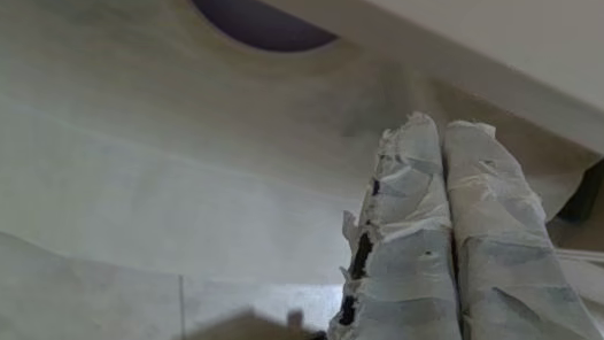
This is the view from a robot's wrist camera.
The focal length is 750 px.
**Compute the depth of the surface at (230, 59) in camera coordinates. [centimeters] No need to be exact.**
About 72cm.

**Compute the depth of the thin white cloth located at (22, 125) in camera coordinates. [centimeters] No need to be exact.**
About 74cm.

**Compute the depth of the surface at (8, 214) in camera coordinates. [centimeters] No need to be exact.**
About 78cm.

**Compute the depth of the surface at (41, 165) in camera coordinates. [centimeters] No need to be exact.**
About 75cm.

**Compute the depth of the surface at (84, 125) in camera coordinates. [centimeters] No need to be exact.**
About 74cm.

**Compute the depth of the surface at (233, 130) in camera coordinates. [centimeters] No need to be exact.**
About 75cm.

